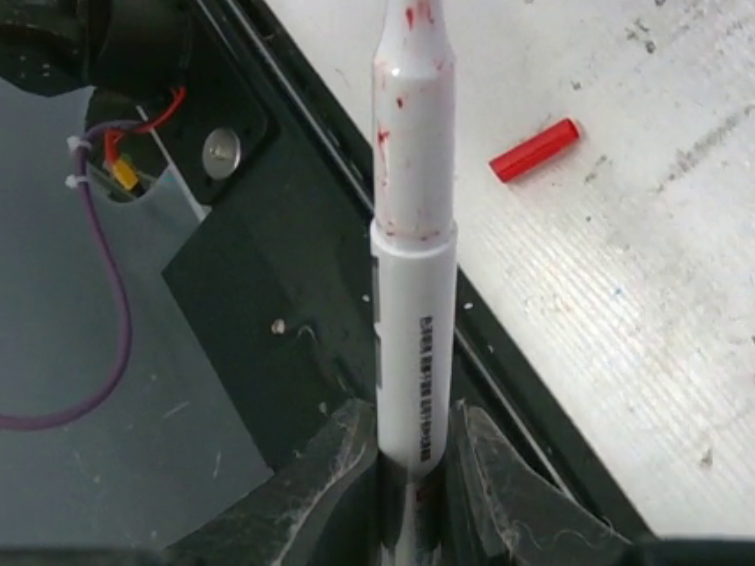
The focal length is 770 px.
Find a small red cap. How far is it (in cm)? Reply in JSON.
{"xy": [533, 150], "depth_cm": 33.7}
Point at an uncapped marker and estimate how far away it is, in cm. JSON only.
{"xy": [411, 253], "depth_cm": 8.5}
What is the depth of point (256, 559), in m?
0.07
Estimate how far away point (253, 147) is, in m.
0.42
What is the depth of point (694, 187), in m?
0.31
